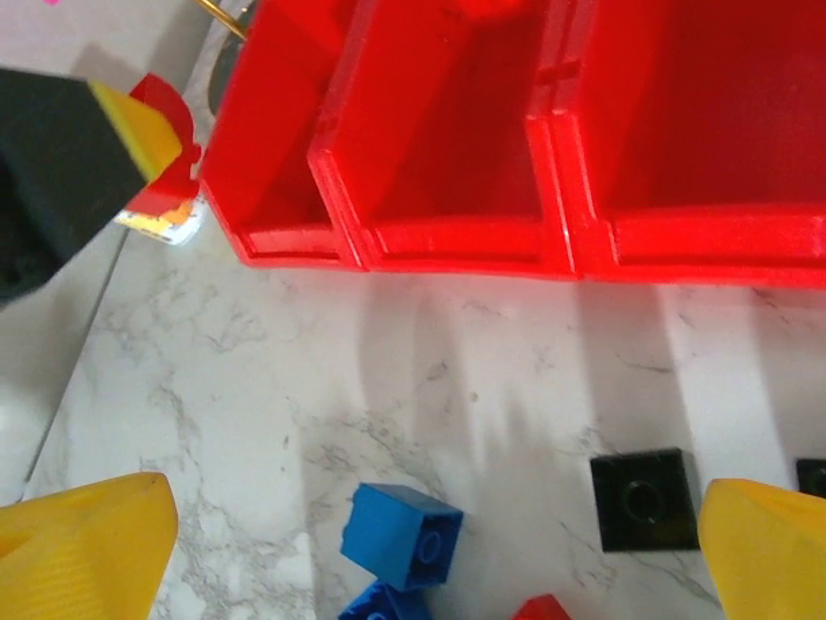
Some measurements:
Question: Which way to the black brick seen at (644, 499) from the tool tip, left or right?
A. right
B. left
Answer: A. right

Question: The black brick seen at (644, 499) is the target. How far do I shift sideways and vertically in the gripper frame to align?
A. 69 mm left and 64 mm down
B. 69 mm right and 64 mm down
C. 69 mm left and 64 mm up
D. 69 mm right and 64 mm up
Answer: B. 69 mm right and 64 mm down

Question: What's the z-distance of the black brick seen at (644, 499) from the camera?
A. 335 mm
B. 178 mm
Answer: B. 178 mm

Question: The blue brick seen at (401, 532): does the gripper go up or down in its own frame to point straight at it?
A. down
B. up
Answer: A. down

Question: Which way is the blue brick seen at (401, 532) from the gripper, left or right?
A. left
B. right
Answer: A. left

